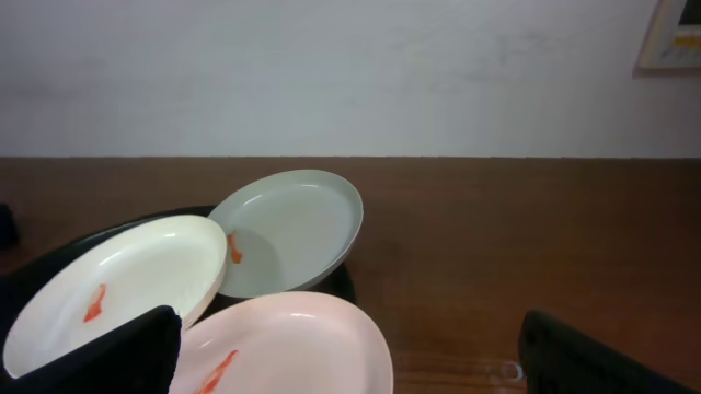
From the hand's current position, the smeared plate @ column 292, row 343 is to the left.
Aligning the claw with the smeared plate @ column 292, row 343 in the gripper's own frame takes 4 cm left and 15 cm down.
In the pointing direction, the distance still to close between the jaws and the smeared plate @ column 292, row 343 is 13 cm.
